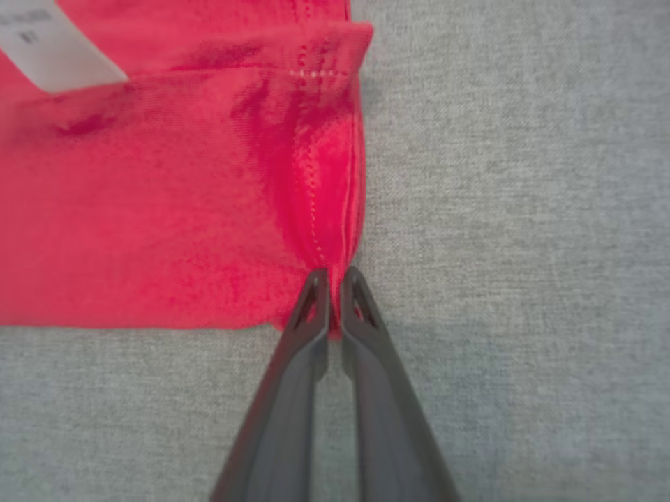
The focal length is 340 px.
At what distance from the camera does the spot at pixel (362, 70) appear? Answer: 4.3 inches.
please estimate depth for the spot at pixel (213, 320) Answer: 4.0 inches.
Quick one: depth of the spot at pixel (602, 187)? Answer: 3.8 inches.
Quick sanity check: the spot at pixel (593, 260) more than 4.8 inches out from the camera? Answer: No.
Given the spot at pixel (6, 298) and the spot at pixel (310, 284), return the one farther from the camera. Answer: The spot at pixel (6, 298).
